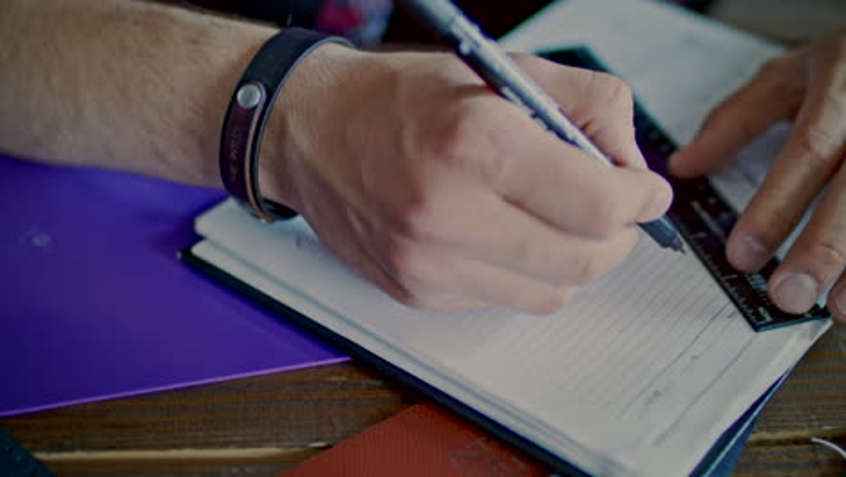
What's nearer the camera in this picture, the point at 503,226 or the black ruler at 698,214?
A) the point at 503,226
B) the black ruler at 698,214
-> A
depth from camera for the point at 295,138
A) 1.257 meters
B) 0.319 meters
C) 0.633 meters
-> B
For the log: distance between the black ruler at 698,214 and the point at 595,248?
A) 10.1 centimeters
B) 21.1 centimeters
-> A
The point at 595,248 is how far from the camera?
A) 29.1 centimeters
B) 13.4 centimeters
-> A
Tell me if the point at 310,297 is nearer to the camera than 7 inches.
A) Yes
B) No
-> B
